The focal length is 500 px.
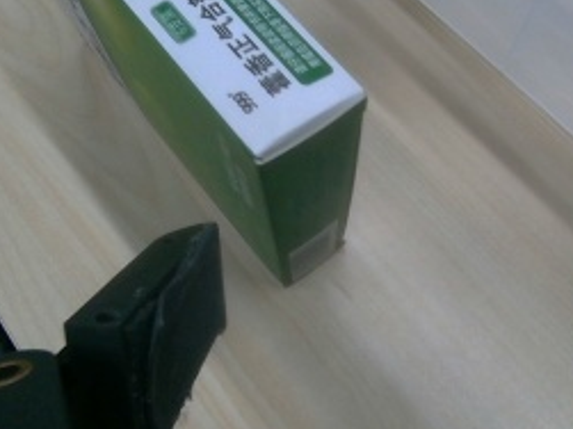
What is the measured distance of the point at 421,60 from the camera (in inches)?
8.66

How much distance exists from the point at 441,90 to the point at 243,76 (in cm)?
14.0

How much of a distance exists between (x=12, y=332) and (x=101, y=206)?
0.050 m

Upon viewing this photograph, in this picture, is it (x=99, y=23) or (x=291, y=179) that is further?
(x=99, y=23)

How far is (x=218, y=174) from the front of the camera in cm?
14.0

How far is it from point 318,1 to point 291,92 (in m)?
0.157

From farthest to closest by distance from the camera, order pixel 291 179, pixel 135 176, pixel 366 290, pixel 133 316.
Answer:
pixel 135 176
pixel 366 290
pixel 291 179
pixel 133 316

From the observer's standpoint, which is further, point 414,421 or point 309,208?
point 414,421

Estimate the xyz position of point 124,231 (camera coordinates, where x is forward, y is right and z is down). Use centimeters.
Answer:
(19.2, -5.8, 0.6)

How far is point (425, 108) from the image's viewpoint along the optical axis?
210mm

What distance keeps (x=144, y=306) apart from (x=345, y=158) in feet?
0.206

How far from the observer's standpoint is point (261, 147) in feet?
0.310

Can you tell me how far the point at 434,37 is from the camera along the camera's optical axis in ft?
0.740

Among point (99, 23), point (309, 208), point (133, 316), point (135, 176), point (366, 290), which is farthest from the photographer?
point (135, 176)

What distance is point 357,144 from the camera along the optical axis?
4.57 inches

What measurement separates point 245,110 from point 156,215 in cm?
10.6

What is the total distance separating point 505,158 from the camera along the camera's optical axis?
0.199m

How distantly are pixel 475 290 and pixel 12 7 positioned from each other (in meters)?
0.230

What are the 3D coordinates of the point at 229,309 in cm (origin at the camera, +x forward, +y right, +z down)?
(17.9, -1.9, 3.3)

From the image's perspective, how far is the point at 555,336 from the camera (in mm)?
170

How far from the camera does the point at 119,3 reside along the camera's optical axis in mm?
114

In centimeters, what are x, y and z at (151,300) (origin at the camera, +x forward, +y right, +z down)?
(7.4, -1.9, 1.2)

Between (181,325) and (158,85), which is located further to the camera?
(158,85)
